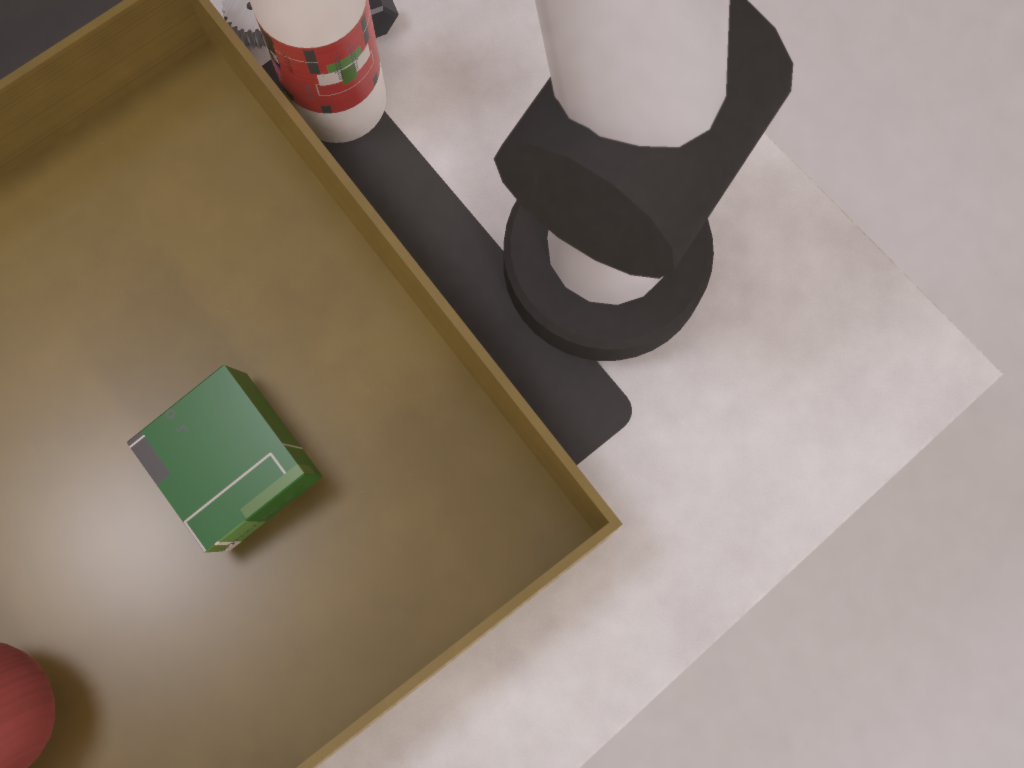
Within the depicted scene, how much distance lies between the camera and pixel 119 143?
709 millimetres

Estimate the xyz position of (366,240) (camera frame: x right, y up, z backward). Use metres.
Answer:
(-0.087, 0.086, -0.694)

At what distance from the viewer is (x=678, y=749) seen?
1.283 meters

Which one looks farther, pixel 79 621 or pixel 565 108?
pixel 79 621

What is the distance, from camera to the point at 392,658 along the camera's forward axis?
0.642 metres

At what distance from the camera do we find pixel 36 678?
0.592 m

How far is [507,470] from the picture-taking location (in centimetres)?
66.7

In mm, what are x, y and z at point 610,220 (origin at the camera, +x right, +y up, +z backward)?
(42, 69, -490)

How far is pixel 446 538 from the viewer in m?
0.658

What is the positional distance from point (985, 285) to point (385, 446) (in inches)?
39.24

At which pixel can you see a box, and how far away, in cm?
[224,459], 62.4 cm

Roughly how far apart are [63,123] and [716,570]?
470 mm

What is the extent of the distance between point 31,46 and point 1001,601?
3.917 feet

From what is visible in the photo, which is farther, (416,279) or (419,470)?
(419,470)

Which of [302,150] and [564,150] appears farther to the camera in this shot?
[302,150]

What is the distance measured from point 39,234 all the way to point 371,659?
322mm

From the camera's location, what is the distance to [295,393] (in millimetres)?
675

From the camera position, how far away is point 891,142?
1.450 m
